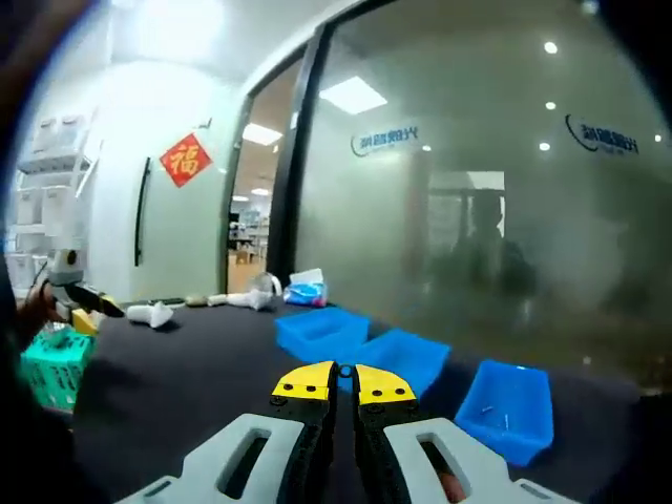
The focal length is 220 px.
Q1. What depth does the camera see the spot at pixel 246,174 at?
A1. 1484 millimetres

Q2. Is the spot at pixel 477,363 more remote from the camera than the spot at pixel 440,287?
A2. no

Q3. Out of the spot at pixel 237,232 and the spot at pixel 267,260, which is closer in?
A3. the spot at pixel 267,260

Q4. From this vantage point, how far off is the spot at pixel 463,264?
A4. 449 millimetres

